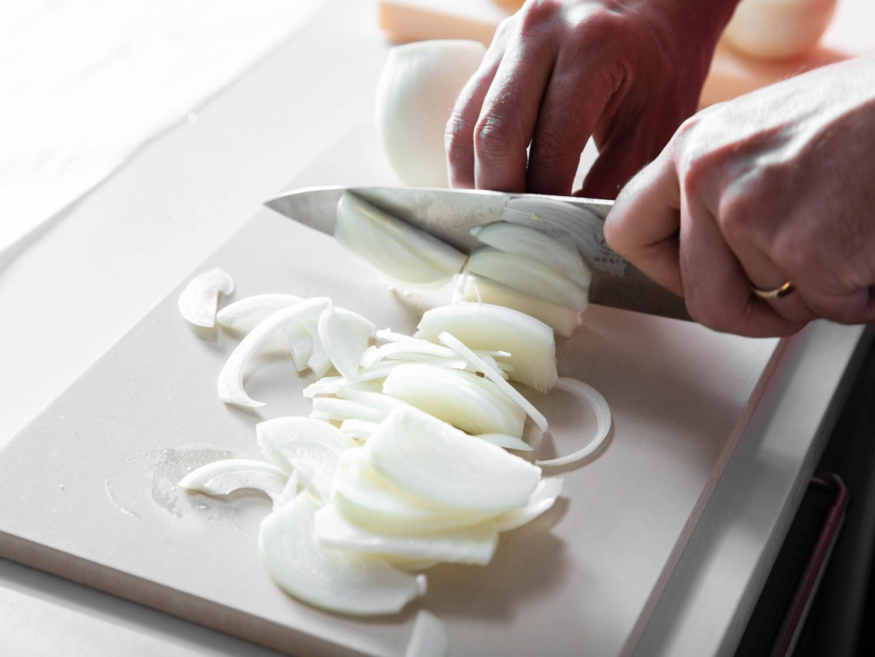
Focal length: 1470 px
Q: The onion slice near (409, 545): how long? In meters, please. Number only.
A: 0.067
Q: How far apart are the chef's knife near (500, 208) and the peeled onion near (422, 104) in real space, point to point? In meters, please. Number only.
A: 0.097
